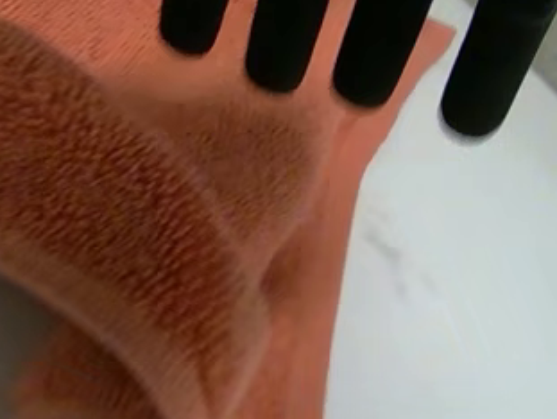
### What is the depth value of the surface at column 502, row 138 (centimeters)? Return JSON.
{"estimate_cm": 43.5}

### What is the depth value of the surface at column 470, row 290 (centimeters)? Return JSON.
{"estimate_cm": 29.5}

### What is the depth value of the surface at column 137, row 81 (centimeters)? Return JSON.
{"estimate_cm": 21.1}

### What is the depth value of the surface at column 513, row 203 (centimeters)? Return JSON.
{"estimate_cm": 38.1}

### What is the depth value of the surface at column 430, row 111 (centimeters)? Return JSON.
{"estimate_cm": 38.3}

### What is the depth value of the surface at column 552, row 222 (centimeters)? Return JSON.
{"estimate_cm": 40.3}

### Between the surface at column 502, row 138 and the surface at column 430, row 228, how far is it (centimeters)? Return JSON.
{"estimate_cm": 15.6}

